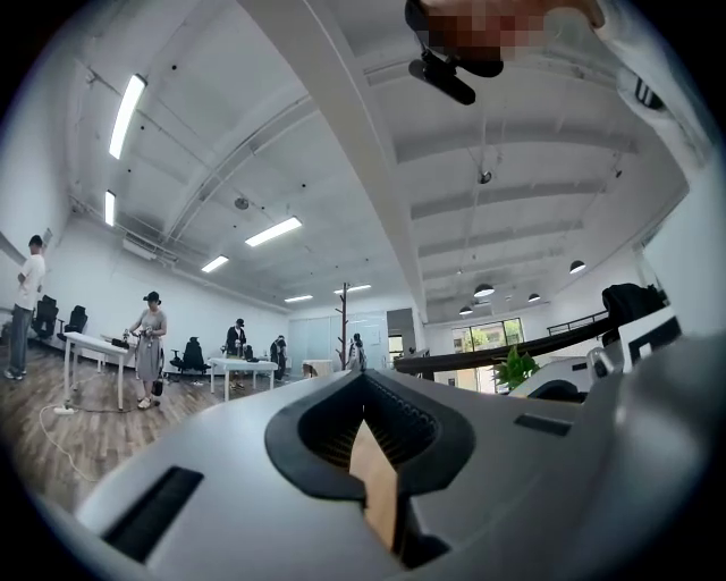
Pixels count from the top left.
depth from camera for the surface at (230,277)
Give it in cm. The surface at (230,277) has a depth from the camera of 478.4cm.
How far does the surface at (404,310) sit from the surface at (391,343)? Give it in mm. Between the surface at (391,343) and the surface at (404,310), the distance is 1194mm.
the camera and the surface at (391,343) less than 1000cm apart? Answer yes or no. Yes
